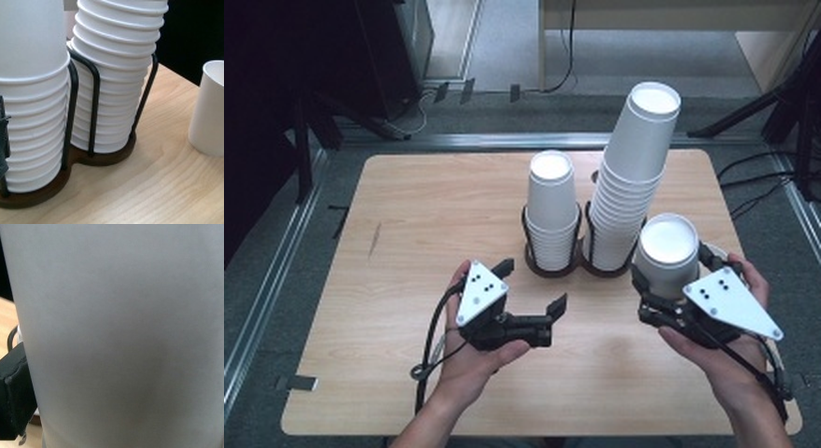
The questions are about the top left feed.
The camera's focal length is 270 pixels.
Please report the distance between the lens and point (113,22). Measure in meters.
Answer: 0.227 m
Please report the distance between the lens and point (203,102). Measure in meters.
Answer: 0.336 m
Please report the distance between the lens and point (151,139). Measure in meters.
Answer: 0.376 m
